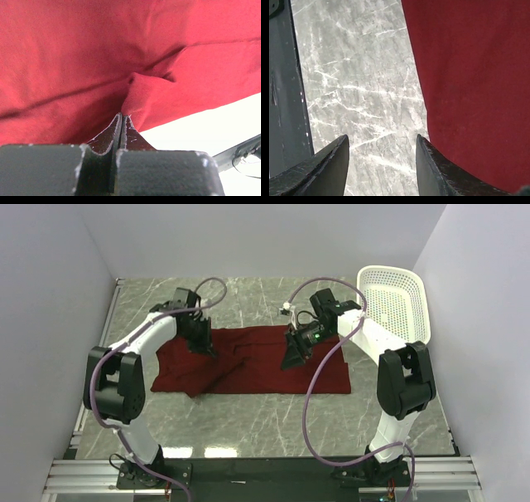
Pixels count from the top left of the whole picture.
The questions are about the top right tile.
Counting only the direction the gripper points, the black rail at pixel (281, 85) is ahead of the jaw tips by 22cm.
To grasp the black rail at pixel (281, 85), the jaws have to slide left.
